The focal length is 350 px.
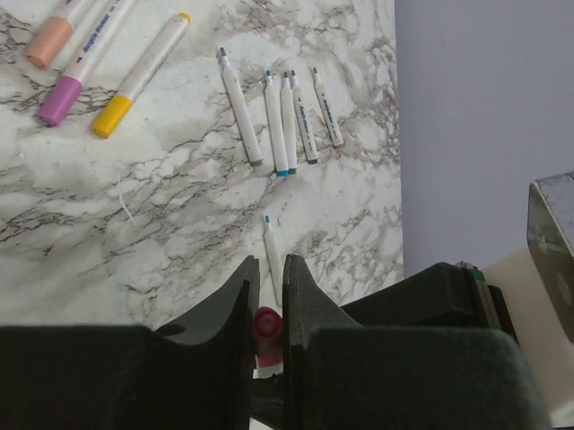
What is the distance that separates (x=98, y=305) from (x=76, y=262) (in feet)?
0.11

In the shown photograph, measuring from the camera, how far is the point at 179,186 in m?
0.29

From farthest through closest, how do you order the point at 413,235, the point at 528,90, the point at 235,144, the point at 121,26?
the point at 413,235 → the point at 528,90 → the point at 235,144 → the point at 121,26

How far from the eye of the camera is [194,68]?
0.969 feet

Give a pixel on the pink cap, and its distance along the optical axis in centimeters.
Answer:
(267, 324), 12.1 centimeters

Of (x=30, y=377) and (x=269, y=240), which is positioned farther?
(x=269, y=240)

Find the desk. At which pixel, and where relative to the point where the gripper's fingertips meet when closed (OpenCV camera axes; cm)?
(179,206), offset (-8.5, -3.0, 14.3)

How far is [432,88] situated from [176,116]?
0.55 m

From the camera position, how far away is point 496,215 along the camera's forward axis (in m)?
0.65

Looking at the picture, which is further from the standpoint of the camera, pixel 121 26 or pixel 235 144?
pixel 235 144

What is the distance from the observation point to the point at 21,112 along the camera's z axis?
0.661ft

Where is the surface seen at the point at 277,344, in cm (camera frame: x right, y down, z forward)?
(-0.4, 4.4, 12.4)

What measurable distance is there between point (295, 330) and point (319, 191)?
0.40m

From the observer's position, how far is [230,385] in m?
0.07

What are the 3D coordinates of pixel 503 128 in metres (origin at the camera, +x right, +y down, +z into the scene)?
(0.375, -0.160, 0.612)

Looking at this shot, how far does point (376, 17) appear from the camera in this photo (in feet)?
1.89

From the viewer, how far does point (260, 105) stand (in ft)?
1.19

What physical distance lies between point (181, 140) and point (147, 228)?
3.07 inches

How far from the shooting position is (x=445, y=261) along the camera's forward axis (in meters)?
0.73
